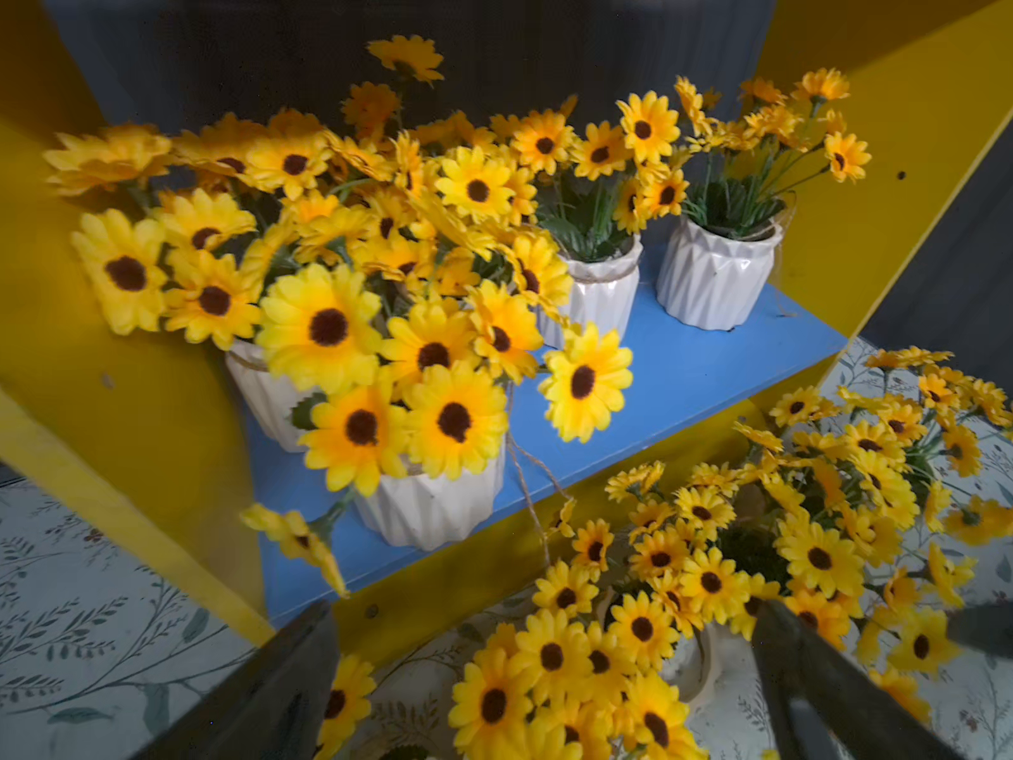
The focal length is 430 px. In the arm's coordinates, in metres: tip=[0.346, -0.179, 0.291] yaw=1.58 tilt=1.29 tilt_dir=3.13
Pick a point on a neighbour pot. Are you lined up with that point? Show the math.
Neighbour pot: at (423, 510)
Where the gripper would land if lowered straight down: (525, 724)
Offset right in the image ~ -0.053 m
Offset up in the image ~ 0.077 m
Image right, in the arm's axes = (cos(yaw), sin(yaw)) = (cos(1.58), sin(1.58)) = (-0.009, 1.000)
Image up, in the arm's axes = (-sin(yaw), cos(yaw)) = (-1.000, -0.009)
Move = offset right * image right + offset up * image up = -0.053 * (-0.009, 1.000) + 0.077 * (-1.000, -0.009) = (-0.077, -0.054) m
New position = tip + move = (0.346, -0.179) + (-0.077, -0.054) = (0.269, -0.233) m
Distance to move = sqrt((-0.077)**2 + (-0.054)**2) = 0.094 m
Lined up (within 0.02 m)? 0.094 >= 0.02, so no
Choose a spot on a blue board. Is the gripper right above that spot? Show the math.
Blue board: at (697, 370)
Where the gripper would land if lowered straight down: (525, 724)
Offset right in the image ~ 0.136 m
Offset up in the image ~ 0.224 m
Image right, in the arm's axes = (cos(yaw), sin(yaw)) = (cos(1.58), sin(1.58)) = (-0.009, 1.000)
Image up, in the arm's axes = (-sin(yaw), cos(yaw)) = (-1.000, -0.009)
Move = offset right * image right + offset up * image up = 0.136 * (-0.009, 1.000) + 0.224 * (-1.000, -0.009) = (-0.225, 0.134) m
New position = tip + move = (0.346, -0.179) + (-0.225, 0.134) = (0.121, -0.045) m
Distance to move = sqrt((-0.225)**2 + 0.134**2) = 0.262 m
Lined up (within 0.02 m)? 0.262 >= 0.02, so no
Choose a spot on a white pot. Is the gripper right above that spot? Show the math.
White pot: at (714, 270)
Where the gripper would land if lowered straight down: (525, 724)
Offset right in the image ~ 0.148 m
Offset up in the image ~ 0.279 m
Image right, in the arm's axes = (cos(yaw), sin(yaw)) = (cos(1.58), sin(1.58)) = (-0.009, 1.000)
Image up, in the arm's axes = (-sin(yaw), cos(yaw)) = (-1.000, -0.009)
Move = offset right * image right + offset up * image up = 0.148 * (-0.009, 1.000) + 0.279 * (-1.000, -0.009) = (-0.280, 0.145) m
New position = tip + move = (0.346, -0.179) + (-0.280, 0.145) = (0.066, -0.034) m
Distance to move = sqrt((-0.280)**2 + 0.145**2) = 0.315 m
Lined up (within 0.02 m)? 0.315 >= 0.02, so no
